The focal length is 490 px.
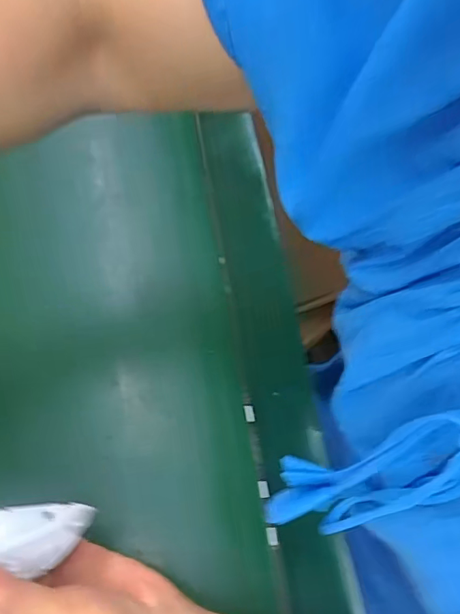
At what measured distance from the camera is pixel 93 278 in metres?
0.485

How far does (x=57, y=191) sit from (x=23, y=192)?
0.029 metres

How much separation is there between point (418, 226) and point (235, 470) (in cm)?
31.5

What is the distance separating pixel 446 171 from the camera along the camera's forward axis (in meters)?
0.223

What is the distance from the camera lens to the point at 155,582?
243mm

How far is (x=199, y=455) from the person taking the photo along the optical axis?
0.476 m

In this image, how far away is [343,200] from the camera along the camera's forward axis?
0.254m

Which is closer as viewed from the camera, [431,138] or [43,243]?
[431,138]

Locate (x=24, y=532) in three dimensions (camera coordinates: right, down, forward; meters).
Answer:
(-0.099, 0.108, 0.207)

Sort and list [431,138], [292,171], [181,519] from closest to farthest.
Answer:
1. [431,138]
2. [292,171]
3. [181,519]

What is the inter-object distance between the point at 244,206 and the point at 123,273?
12.7 centimetres

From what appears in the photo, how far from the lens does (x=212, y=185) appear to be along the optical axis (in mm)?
469

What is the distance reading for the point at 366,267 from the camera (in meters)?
0.274

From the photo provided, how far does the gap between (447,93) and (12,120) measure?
8.12 inches

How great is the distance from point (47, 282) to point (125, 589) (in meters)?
0.321

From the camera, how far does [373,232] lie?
25.3 cm

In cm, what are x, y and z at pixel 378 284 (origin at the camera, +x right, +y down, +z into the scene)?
(7.3, -0.5, 27.2)

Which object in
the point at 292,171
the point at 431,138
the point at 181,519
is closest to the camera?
the point at 431,138

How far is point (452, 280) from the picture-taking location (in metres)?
0.235

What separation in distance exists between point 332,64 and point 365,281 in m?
0.098

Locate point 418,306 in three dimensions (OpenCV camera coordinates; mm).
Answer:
(84, 5, 243)
